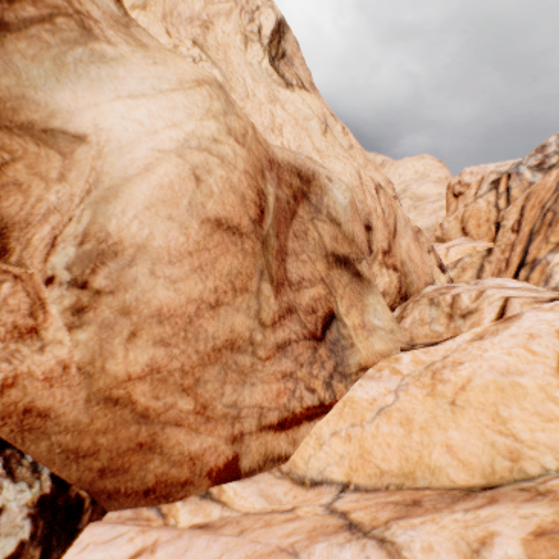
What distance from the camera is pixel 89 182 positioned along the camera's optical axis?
25.0 ft

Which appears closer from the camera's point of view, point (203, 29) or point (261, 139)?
point (261, 139)

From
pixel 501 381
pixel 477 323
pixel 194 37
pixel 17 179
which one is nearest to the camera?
pixel 17 179

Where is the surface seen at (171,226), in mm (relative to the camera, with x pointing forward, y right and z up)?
(7555, -1572, 803)

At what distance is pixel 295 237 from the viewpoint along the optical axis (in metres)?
10.2

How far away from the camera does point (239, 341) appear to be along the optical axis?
807 centimetres

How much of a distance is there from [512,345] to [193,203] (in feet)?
19.2

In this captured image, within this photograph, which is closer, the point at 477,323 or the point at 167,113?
the point at 167,113

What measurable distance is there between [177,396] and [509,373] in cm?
536

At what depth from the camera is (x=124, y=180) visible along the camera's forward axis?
24.7 ft

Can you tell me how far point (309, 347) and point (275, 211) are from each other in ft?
8.45

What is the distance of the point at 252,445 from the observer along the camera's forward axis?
337 inches

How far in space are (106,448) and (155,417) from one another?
785 mm

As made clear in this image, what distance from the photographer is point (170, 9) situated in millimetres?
15371

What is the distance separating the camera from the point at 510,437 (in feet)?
23.2

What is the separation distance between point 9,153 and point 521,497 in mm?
8174

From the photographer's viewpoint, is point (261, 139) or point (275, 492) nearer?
point (275, 492)

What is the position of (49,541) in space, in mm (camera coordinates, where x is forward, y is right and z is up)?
(6829, -2941, -3402)

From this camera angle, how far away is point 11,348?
6.81 meters

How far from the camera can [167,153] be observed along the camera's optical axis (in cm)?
766

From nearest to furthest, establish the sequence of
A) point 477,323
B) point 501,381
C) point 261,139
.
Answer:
point 501,381
point 261,139
point 477,323

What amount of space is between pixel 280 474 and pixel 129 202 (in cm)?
528

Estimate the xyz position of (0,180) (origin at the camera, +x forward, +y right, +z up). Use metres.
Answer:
(7.09, -3.74, 1.35)
